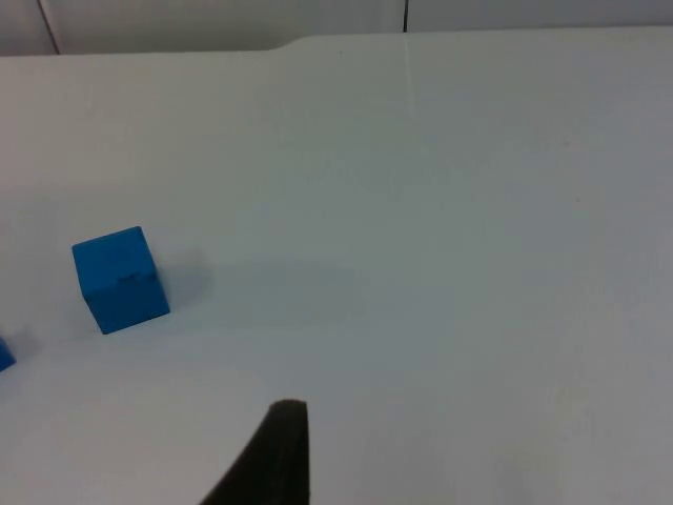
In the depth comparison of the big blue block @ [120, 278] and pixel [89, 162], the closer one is the big blue block @ [120, 278].
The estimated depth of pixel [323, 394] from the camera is 43.2 cm.
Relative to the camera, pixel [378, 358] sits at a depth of 44.9 cm.
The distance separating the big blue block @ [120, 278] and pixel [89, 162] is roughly 20.5 cm.
